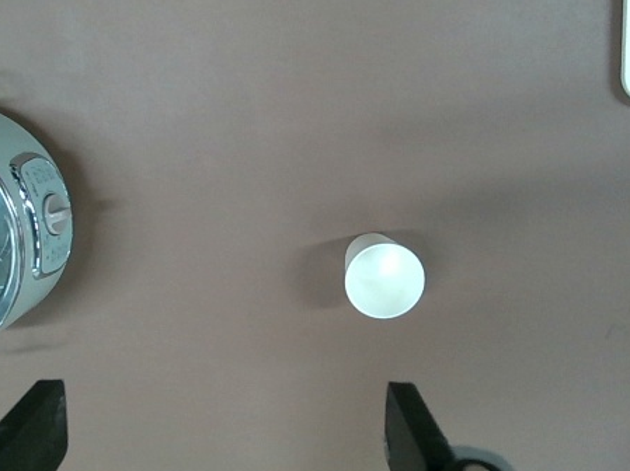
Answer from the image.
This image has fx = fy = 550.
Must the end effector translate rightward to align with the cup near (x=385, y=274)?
yes
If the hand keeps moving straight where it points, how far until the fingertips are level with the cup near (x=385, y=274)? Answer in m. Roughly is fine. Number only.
0.35
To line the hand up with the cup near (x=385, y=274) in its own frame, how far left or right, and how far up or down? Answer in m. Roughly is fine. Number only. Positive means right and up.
0.13, -0.03
